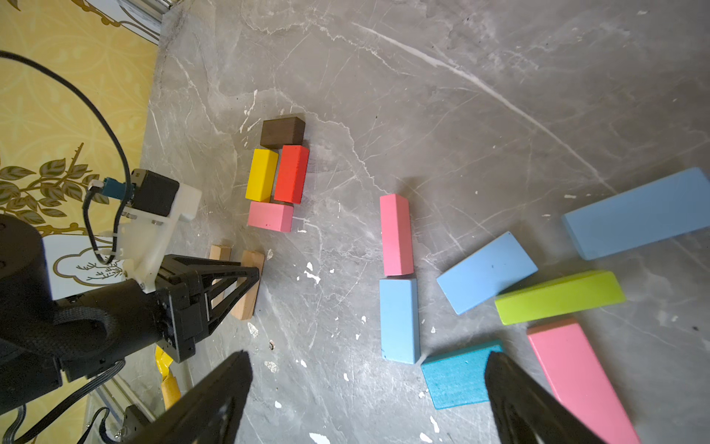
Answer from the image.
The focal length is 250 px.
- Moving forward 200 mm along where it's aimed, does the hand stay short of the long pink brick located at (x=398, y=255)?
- no
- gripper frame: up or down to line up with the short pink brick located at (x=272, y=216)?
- down
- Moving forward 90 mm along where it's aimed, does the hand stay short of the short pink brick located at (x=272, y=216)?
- yes
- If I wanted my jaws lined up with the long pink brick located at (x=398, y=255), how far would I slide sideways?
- 27 mm right
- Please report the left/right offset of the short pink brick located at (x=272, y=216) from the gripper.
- 106 mm left
